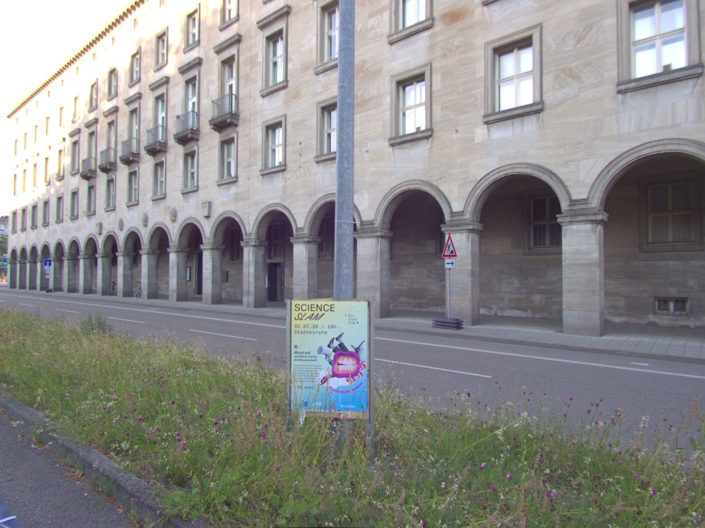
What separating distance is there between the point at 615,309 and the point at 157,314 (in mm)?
18191

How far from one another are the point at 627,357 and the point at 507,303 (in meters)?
7.19

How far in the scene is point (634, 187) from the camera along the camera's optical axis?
592 inches

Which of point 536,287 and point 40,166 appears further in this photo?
point 40,166

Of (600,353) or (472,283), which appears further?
(472,283)

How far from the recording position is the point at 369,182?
56.6 ft

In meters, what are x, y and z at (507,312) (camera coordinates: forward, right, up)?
(17.41, 5.92, -1.80)

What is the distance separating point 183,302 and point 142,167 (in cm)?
990

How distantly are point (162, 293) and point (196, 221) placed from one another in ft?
37.8

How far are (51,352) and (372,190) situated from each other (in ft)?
40.7

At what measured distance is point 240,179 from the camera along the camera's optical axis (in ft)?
72.8

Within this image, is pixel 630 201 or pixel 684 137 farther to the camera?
pixel 630 201

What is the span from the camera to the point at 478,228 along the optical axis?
14.9m

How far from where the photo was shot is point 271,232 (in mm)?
25938

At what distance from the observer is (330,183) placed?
18468 mm

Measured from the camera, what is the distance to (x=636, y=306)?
1491 cm

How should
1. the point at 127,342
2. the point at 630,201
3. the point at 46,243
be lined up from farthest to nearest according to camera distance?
1. the point at 46,243
2. the point at 630,201
3. the point at 127,342

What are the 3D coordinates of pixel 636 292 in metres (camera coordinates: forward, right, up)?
(15.00, 9.15, -0.92)

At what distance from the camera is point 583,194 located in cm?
1283

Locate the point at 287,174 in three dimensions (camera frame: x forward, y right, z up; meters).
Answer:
(20.07, -3.04, 4.00)

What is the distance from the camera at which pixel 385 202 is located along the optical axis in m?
16.7

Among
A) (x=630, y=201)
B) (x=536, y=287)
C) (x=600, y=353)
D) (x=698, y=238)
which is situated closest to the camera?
(x=600, y=353)

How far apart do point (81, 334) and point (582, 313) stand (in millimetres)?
12653
